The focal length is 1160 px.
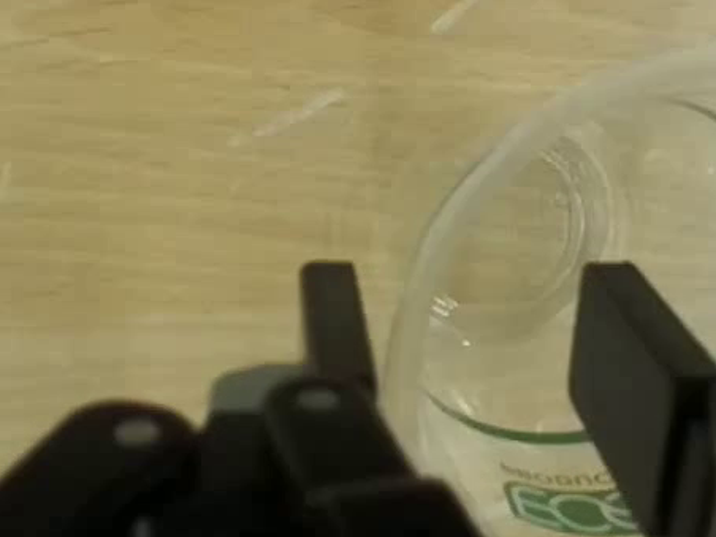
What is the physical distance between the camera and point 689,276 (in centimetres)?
27.7

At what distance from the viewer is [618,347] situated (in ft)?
0.490

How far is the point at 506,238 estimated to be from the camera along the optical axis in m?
0.267

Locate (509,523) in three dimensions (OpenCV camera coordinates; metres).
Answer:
(0.037, 0.063, 0.285)

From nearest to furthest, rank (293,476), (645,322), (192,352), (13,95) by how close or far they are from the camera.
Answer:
(293,476) < (645,322) < (13,95) < (192,352)

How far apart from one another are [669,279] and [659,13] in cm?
6.1

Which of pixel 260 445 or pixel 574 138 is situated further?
pixel 574 138

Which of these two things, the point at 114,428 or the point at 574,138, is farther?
the point at 574,138

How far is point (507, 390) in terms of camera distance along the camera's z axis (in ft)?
0.906

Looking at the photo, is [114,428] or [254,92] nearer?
[114,428]

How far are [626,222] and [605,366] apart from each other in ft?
0.402

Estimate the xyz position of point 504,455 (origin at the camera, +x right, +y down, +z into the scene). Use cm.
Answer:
(3.5, 4.5, 28.0)

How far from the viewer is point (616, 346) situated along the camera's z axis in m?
0.151

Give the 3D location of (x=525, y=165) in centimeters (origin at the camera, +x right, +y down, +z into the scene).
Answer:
(3.7, -2.3, 26.3)

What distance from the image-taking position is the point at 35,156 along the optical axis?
244 millimetres

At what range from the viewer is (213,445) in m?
0.121

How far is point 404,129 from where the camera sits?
0.843ft

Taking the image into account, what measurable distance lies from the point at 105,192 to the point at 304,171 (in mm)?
44

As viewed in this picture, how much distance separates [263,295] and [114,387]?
40 mm

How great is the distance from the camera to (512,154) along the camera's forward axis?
261mm

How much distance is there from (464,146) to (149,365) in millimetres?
86

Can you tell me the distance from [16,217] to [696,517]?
165mm

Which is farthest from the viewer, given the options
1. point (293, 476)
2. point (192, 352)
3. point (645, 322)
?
point (192, 352)
